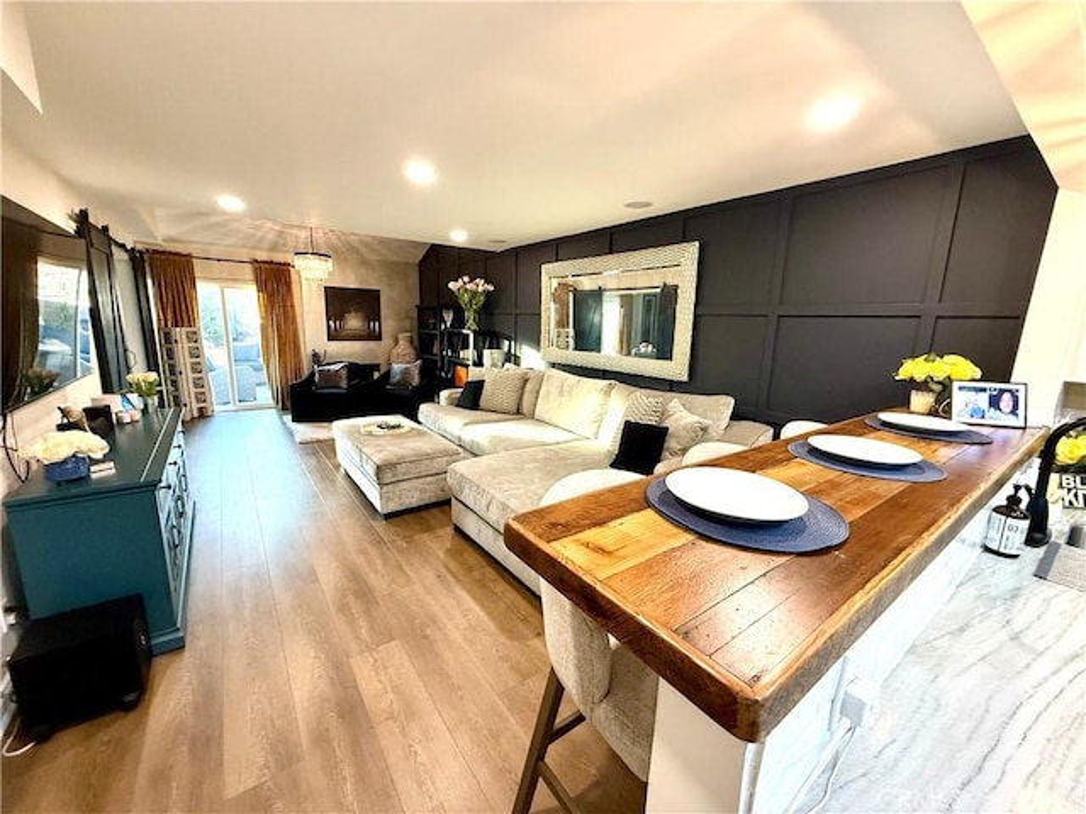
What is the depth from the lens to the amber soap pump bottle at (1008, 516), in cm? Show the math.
Edge pixels: (1016, 483), (1001, 556)
Real size across the view ≈ 21.3 cm
Apparent size = √((1016 − 1001)² + (556 − 483)²) = 75 px
Focal length ≈ 440 px
Distance from the camera = focal length × real size / apparent size = 440 × 21.3 / 75 = 125.0 cm
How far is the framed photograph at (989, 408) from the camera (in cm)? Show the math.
Edge pixels: (950, 403), (1026, 405)
Real size across the view ≈ 26.3 cm
Apparent size = √((1026 − 950)² + (405 − 403)²) = 76 px
Distance from the camera = focal length × real size / apparent size = 440 × 26.3 / 76 = 152.3 cm
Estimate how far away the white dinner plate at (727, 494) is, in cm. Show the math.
Edge pixels: (665, 484), (808, 504)
Real size across the view ≈ 25.9 cm
Apparent size = √((808 − 665)² + (504 − 484)²) = 144 px
Distance from the camera = focal length × real size / apparent size = 440 × 25.9 / 144 = 79.1 cm
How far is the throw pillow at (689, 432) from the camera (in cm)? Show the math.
Edge pixels: (676, 398), (676, 457)
Real size across the view ≈ 36.1 cm
Apparent size = 457 − 398 = 59 px
Distance from the camera = focal length × real size / apparent size = 440 × 36.1 / 59 = 269.2 cm
